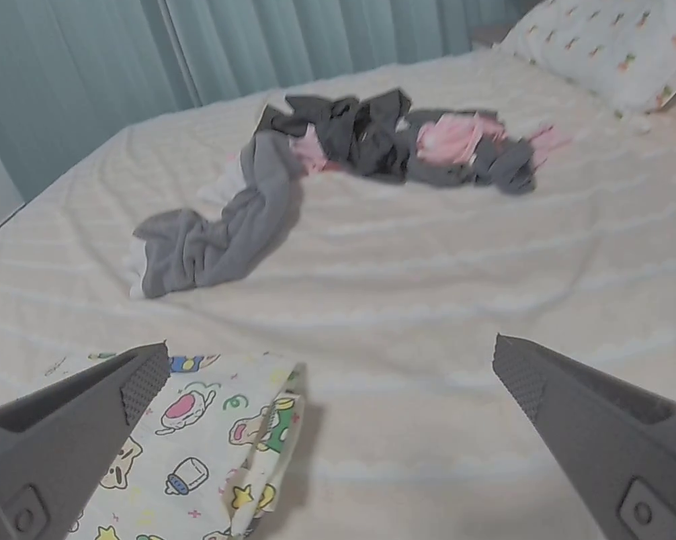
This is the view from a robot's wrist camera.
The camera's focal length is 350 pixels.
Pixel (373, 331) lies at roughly 35.9 centimetres from the camera.
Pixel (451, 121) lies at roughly 47.3 centimetres from the camera.
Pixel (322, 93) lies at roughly 99.4 centimetres from the camera.
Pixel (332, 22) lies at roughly 119.9 centimetres from the camera.
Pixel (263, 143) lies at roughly 55.8 centimetres from the camera.
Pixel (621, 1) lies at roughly 53.2 centimetres from the camera.
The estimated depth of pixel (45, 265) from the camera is 57.8 centimetres.
